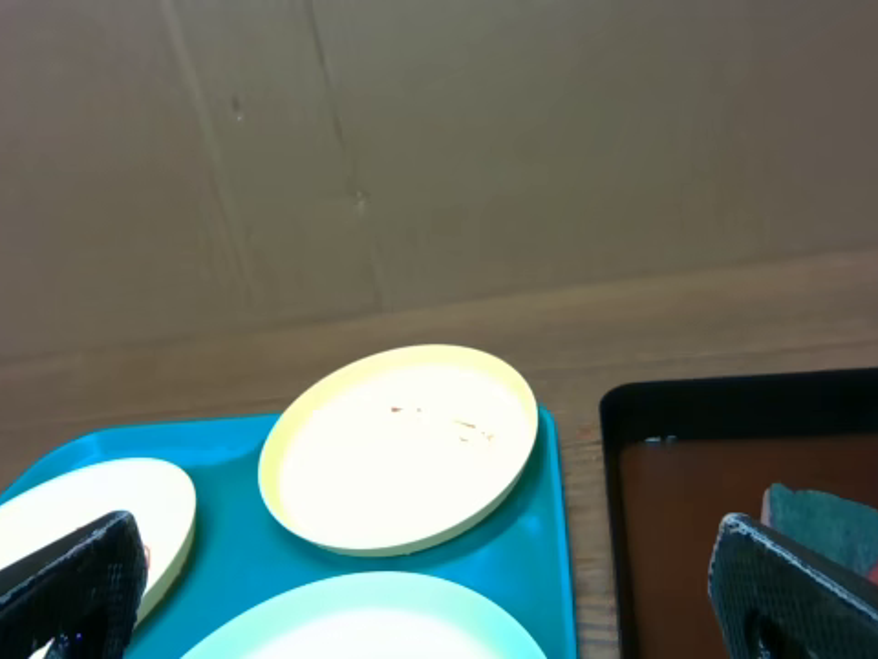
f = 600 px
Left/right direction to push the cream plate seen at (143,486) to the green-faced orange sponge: right.
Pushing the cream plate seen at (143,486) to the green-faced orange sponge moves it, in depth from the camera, closer
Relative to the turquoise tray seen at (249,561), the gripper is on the right.
